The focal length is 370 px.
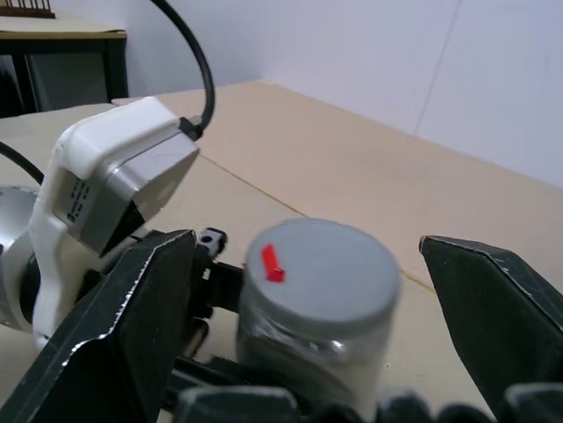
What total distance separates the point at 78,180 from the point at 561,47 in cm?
65.5

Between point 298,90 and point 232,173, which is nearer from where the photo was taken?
point 232,173

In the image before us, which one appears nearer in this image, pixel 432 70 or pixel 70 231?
pixel 70 231

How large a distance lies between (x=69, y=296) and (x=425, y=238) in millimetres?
128

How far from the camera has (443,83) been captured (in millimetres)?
629

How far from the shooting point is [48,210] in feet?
0.399

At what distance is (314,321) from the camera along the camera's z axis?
126mm

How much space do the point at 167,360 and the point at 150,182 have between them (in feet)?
0.192

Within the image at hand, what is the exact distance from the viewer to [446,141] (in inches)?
25.66

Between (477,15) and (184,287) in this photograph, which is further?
(477,15)

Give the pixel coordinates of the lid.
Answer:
(320, 267)

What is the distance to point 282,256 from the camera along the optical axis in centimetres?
14.6

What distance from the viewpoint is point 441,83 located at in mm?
631

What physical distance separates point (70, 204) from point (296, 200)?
305mm

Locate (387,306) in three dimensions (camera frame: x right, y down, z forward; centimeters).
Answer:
(3.8, 3.4, 13.4)

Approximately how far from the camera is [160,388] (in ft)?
0.237

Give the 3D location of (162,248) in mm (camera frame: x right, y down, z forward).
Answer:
(-26, 8, 79)

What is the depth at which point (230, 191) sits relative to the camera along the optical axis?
1.354 feet
